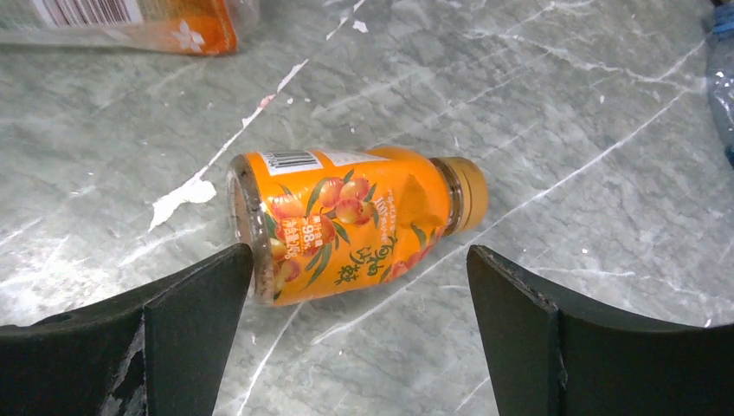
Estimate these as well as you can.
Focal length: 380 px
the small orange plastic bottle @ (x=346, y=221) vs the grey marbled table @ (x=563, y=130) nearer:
small orange plastic bottle
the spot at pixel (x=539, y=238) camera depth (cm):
23.9
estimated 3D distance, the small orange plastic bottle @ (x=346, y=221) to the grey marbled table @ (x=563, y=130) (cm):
18.2
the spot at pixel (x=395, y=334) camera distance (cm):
20.6
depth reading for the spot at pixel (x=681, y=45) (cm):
29.1
